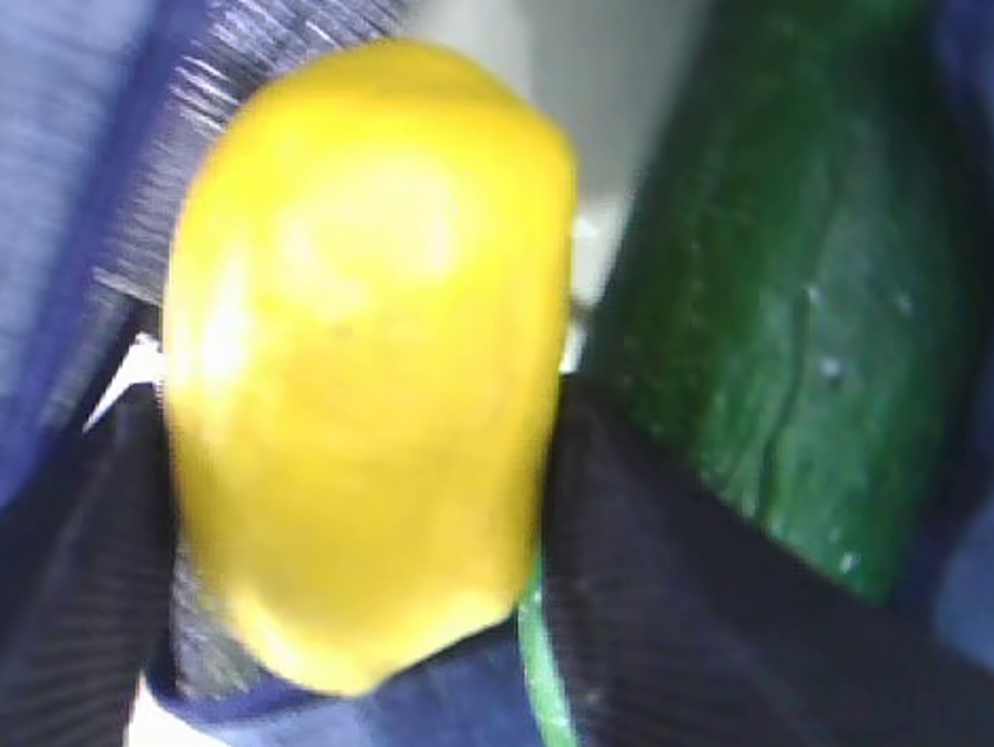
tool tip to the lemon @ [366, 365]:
0.02 meters
